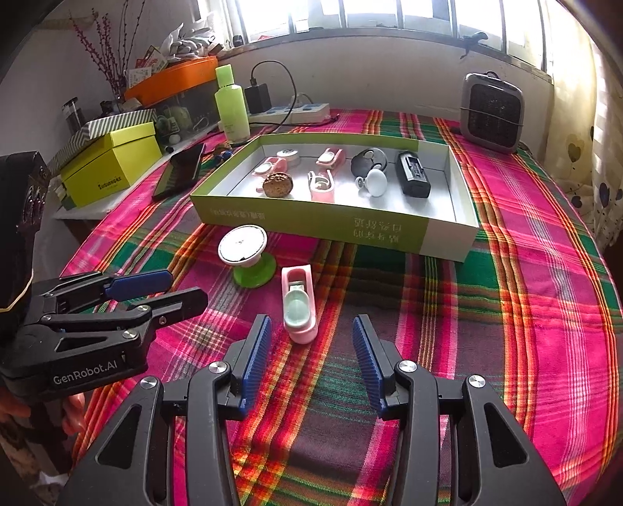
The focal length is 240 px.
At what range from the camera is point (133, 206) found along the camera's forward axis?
0.30 meters

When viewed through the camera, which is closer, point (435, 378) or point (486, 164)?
point (435, 378)

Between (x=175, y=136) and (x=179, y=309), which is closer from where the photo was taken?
(x=179, y=309)

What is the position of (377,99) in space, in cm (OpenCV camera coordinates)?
(17.2, -40.9, 49.0)

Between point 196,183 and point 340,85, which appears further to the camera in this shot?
point 340,85

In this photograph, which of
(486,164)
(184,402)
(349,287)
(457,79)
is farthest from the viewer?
(457,79)

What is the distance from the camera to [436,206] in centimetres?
19.8

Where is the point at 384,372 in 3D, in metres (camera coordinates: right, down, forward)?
(0.026, 0.038, 0.074)

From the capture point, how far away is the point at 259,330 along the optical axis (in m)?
0.10

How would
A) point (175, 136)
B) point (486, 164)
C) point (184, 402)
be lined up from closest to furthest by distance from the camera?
point (184, 402) < point (486, 164) < point (175, 136)

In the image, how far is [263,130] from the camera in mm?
421

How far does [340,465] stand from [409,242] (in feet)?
0.48

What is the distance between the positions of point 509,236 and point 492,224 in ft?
0.07

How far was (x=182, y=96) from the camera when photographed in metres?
0.43

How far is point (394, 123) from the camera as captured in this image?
1.249 feet

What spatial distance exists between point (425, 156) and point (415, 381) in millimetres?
251

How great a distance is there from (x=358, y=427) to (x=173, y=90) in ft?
2.26

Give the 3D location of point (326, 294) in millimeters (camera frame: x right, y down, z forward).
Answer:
(11, 22, 154)

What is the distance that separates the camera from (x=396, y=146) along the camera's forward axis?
23.9 cm

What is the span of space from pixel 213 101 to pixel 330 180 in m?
0.60

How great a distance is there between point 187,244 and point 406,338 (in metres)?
0.20

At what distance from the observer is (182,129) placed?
1.659ft

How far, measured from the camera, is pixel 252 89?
1.337ft
